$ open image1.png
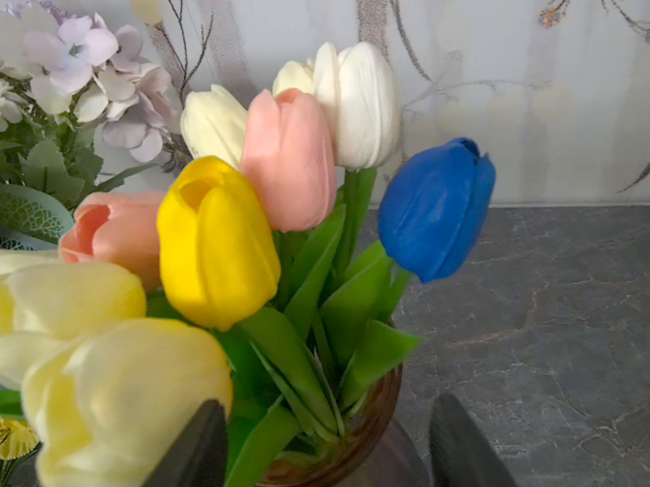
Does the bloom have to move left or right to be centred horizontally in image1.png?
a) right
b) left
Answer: a
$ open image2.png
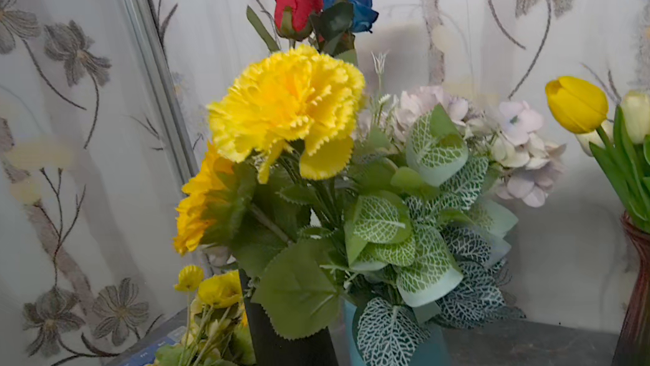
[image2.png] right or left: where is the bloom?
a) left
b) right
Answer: b
